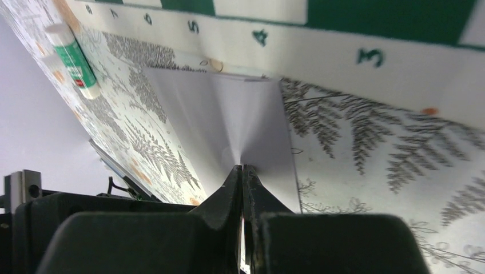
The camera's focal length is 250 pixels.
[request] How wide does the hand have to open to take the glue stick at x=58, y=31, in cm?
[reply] Roughly 1.9 cm.
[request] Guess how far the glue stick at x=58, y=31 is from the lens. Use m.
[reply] The glue stick at x=58, y=31 sits about 0.216 m away.
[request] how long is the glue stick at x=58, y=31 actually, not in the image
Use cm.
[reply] Probably 7.7 cm.
